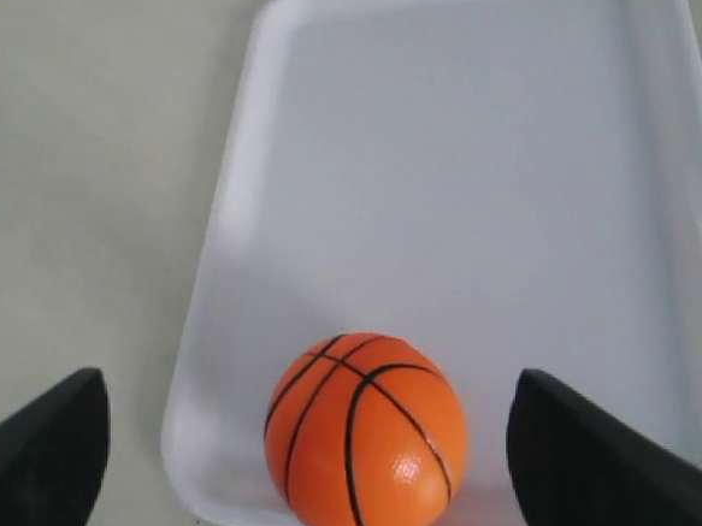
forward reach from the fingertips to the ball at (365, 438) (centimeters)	2
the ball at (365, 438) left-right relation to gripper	right
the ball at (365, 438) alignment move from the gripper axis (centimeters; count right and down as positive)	(1, 2)
